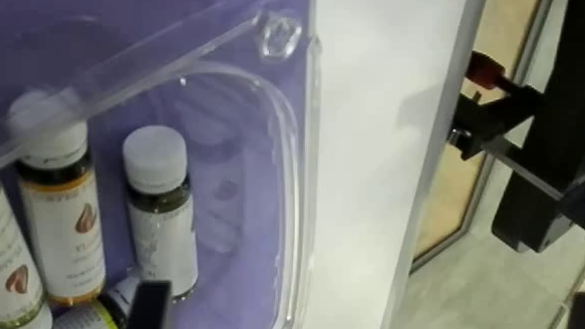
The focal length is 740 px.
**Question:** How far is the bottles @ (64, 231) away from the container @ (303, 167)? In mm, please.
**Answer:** I get 148 millimetres.

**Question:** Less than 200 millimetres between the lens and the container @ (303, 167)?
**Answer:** No

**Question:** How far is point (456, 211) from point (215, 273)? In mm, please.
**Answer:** It comes to 2460 millimetres.

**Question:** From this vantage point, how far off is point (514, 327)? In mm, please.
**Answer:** Depth: 4506 millimetres.

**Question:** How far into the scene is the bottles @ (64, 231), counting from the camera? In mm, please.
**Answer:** Its depth is about 231 millimetres.

